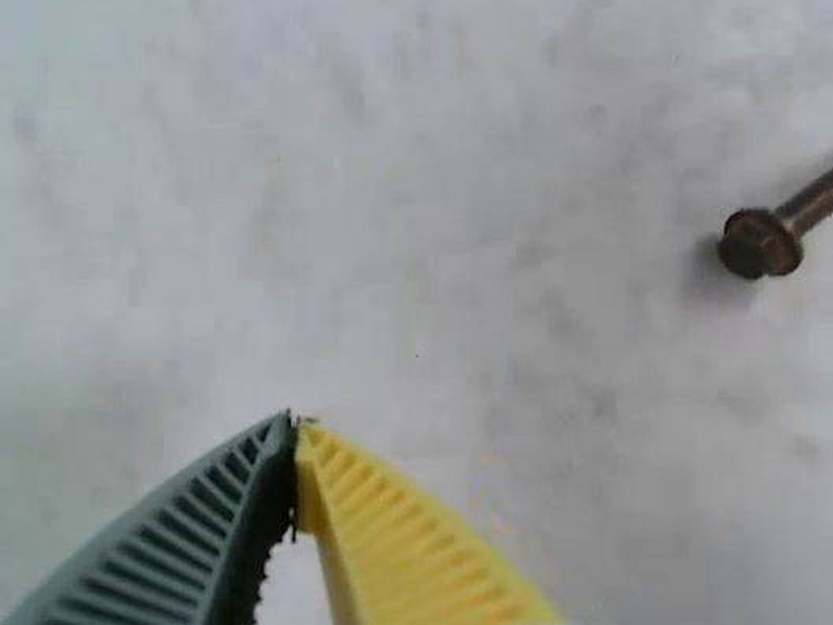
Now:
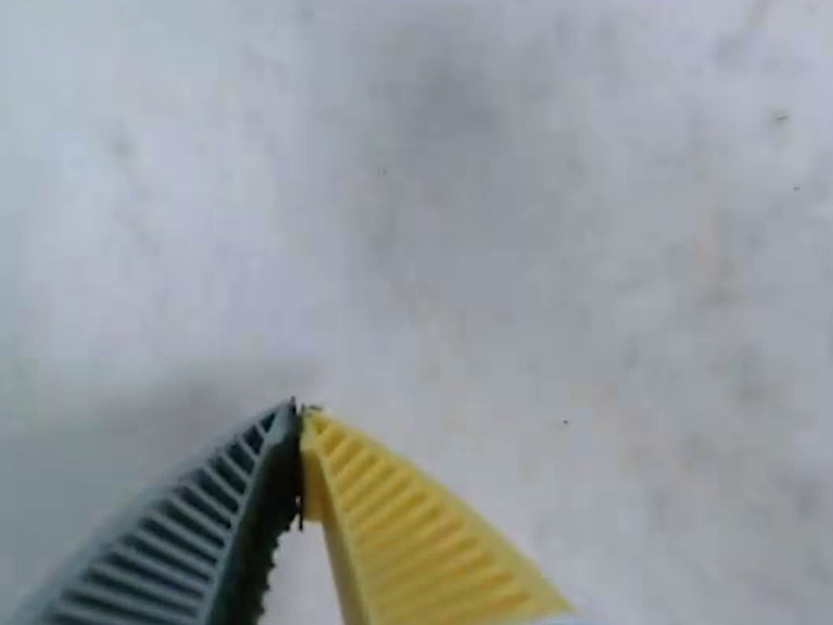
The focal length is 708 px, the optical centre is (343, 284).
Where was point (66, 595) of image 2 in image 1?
on the gripper
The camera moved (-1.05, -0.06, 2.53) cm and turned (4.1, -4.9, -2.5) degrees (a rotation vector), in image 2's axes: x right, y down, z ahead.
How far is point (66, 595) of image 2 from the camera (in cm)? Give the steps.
Same point in image 1: it moves with the camera, so can't triangulate
Depth by eye: about 8.3 cm
